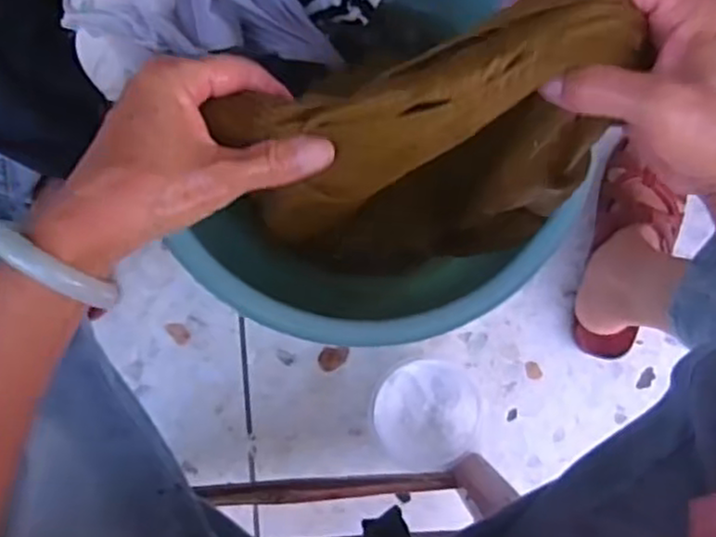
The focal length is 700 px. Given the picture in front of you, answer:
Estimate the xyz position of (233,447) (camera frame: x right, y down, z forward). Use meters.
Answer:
(-0.135, 0.194, 0.765)

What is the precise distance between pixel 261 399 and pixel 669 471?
47.1cm

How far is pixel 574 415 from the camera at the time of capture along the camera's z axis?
2.531ft

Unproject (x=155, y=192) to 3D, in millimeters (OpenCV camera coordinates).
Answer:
(-88, -33, 310)

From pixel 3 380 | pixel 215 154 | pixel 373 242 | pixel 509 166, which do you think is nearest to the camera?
pixel 3 380

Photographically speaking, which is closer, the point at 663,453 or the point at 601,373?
the point at 663,453

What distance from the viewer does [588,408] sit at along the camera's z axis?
769 mm

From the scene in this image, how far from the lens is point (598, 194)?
766 mm

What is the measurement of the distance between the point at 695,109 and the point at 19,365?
30.2cm

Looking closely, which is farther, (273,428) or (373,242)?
(273,428)

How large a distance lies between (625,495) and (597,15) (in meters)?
0.262

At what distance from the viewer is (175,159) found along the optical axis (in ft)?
1.034

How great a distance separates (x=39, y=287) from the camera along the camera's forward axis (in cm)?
29.7

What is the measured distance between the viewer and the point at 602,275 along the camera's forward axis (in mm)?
701

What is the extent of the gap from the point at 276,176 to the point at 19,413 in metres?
0.154

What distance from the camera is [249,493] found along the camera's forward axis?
2.248 ft

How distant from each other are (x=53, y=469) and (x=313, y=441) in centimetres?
41.9

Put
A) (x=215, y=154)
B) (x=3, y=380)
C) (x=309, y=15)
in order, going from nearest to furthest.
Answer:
(x=3, y=380), (x=215, y=154), (x=309, y=15)

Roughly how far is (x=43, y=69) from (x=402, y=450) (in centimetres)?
49.9

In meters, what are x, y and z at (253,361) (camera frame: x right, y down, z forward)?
(-0.113, 0.101, 0.766)

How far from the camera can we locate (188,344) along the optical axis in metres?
0.764

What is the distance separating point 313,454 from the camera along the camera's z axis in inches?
30.11

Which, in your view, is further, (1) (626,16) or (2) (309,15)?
(2) (309,15)
